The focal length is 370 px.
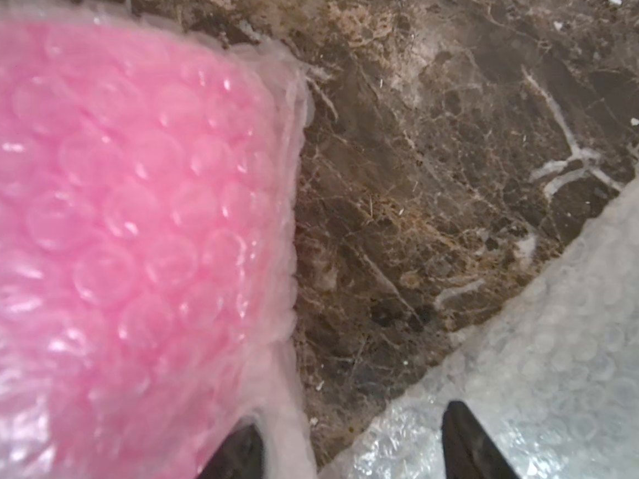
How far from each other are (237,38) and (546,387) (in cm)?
18.7

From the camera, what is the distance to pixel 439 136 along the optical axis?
6.34 inches

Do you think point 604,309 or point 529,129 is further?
point 529,129

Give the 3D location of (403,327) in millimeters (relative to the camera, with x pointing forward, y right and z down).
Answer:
(160, 37, 35)

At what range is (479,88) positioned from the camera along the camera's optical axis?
0.527 feet

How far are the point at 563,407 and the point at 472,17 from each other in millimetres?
160

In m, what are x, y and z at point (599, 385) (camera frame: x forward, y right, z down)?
(0.137, 0.108, 0.052)

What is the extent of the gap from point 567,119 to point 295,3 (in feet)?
0.442

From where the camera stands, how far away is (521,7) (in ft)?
0.525

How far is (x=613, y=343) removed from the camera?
134mm

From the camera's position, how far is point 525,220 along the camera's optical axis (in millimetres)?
158

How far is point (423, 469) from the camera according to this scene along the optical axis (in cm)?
14.9

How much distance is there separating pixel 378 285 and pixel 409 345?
27 millimetres

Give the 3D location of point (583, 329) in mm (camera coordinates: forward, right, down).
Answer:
(134, 100, 31)

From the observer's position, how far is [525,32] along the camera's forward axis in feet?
0.524

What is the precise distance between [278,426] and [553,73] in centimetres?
18.7

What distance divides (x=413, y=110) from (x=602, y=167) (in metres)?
0.089

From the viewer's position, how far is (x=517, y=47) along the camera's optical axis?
0.525 feet

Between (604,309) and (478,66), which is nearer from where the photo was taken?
(604,309)

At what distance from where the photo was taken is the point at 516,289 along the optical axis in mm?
158
